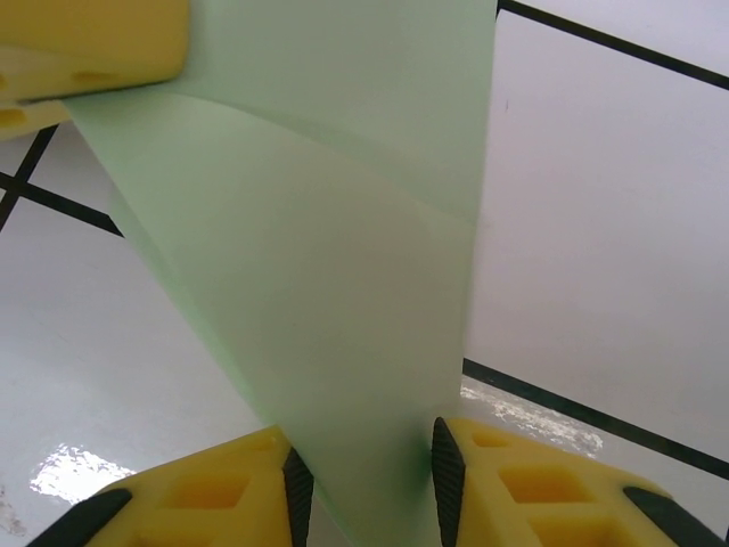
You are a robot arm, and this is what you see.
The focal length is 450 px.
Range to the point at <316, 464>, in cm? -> 10.2
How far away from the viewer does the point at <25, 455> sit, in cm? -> 10.8
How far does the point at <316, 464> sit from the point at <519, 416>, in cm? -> 5.1
